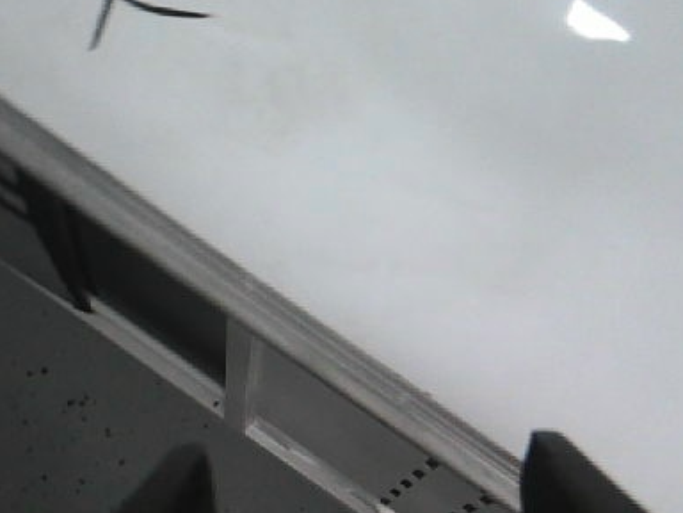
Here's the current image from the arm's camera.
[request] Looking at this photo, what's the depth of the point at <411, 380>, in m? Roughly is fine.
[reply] 0.33 m.
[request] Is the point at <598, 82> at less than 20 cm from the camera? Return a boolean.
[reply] False
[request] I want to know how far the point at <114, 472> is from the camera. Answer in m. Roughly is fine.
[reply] 1.12 m.
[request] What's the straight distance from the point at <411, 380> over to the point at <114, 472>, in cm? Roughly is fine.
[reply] 89 cm.
